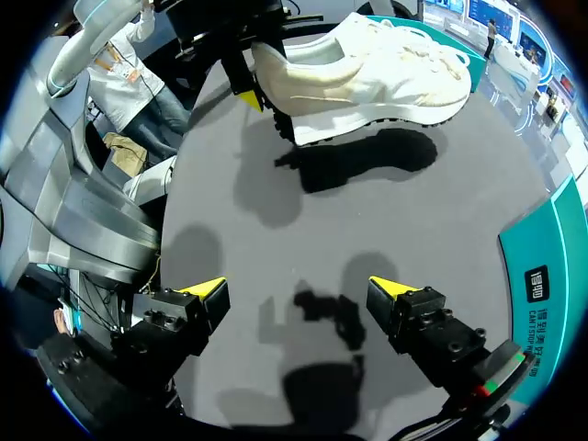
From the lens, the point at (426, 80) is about 5.7 inches away.
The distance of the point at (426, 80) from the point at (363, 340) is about 12.6 inches.
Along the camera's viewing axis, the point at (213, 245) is 11.4 inches out.
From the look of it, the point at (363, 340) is 7.8 inches from the camera.
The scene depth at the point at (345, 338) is 8.0 inches.
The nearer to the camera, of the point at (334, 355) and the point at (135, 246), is the point at (334, 355).
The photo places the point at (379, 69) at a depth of 5.4 inches.
